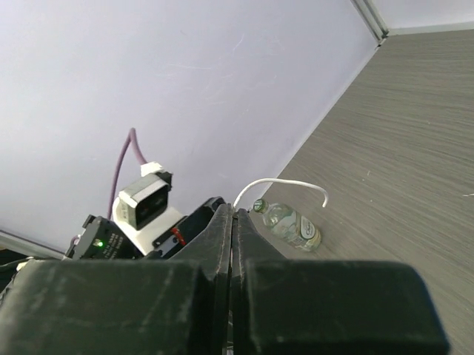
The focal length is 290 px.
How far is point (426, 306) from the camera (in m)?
0.032
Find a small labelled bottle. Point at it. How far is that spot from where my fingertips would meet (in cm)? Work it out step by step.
Where the fingertips would meet: at (232, 212), depth ~ 14.9 cm
Small labelled bottle: at (285, 222), depth ~ 54.8 cm
Forward = object depth - fingertip depth = 54.8 - 14.9 = 39.9 cm
Right of the fingertips ~ 9.2 cm
Down from the fingertips ~ 6.7 cm
Straight-line distance = sqrt(forward**2 + right**2 + down**2) = sqrt(39.9**2 + 9.2**2 + 6.7**2) = 41.5 cm
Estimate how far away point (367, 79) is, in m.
0.747
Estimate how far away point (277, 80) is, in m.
0.782
